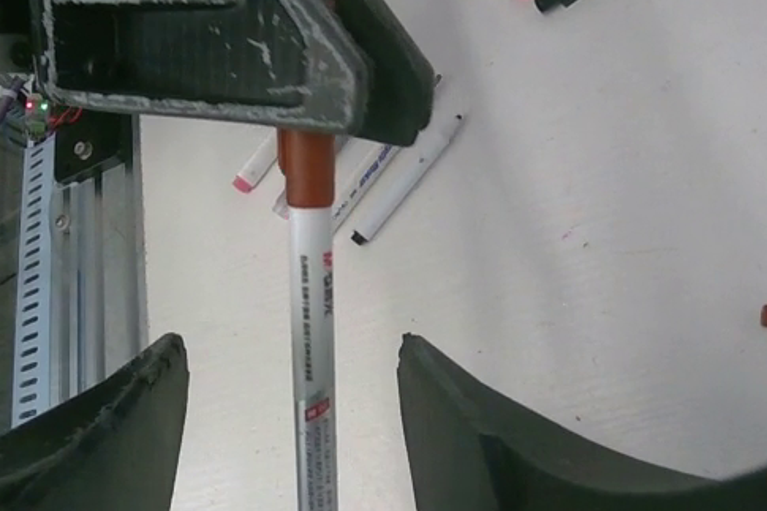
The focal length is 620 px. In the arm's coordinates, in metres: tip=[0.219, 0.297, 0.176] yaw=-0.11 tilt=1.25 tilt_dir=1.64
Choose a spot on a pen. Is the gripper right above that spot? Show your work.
Pen: at (306, 152)
Spot straight below the gripper: (460, 411)
Gap right in the picture ~ 0.020 m (measured parallel to the ground, though from here the point appears left of the landing spot)
Gap up in the picture ~ 0.031 m
Picture right, in the arm's axes = (cos(yaw), sin(yaw)) = (cos(-0.11), sin(-0.11)) = (0.994, -0.110)
Picture up, in the arm's axes = (-sin(yaw), cos(yaw)) = (0.110, 0.994)
Move = gap right * picture right + gap up * picture up = 0.020 * (0.994, -0.110) + 0.031 * (0.110, 0.994) = (0.023, 0.029) m
Goal = tip + move = (0.219, 0.297) + (0.023, 0.029) = (0.242, 0.326) m
Length of the move = sqrt(0.023**2 + 0.029**2) = 0.037 m
Lined up (within 0.02 m)? 0.037 >= 0.02, so no
